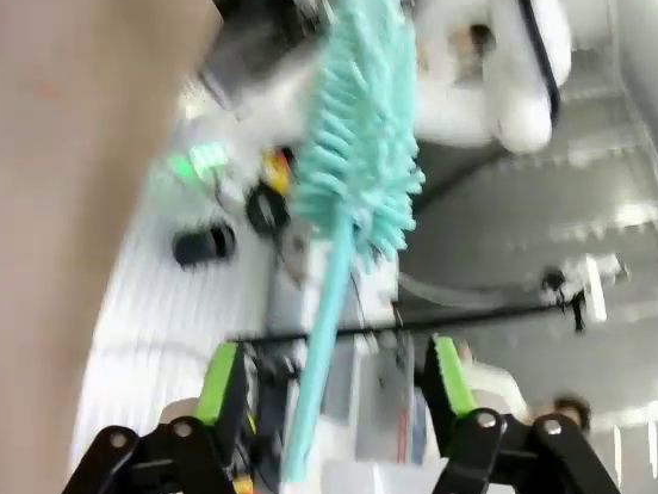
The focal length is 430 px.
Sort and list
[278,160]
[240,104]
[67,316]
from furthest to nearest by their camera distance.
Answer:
1. [278,160]
2. [240,104]
3. [67,316]

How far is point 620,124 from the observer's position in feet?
9.81

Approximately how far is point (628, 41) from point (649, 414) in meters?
2.89

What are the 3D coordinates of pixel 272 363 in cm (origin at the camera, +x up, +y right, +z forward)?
(-26.6, -13.0, 95.3)

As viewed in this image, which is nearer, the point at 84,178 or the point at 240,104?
the point at 84,178

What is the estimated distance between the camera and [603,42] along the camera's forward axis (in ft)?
10.79

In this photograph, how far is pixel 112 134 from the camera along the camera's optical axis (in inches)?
22.51

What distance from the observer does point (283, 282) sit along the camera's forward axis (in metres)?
1.20

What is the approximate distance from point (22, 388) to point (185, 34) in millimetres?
711

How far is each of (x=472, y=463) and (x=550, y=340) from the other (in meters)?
2.88

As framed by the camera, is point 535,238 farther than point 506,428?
Yes

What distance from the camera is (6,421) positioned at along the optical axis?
0.34 m

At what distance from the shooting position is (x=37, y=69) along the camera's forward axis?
44.9 centimetres

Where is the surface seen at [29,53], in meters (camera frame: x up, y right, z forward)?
(0.260, -0.399, 0.434)

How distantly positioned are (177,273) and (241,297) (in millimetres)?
205

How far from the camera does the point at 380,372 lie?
1140mm

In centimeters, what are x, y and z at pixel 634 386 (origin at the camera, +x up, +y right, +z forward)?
(-82.6, 183.7, 203.3)

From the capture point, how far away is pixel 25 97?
43.2 cm

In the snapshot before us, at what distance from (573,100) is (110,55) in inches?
153.82

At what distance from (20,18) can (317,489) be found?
3.445ft

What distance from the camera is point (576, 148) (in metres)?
3.13

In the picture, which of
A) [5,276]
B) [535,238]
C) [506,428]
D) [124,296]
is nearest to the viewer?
[506,428]

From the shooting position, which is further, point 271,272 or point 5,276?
point 271,272
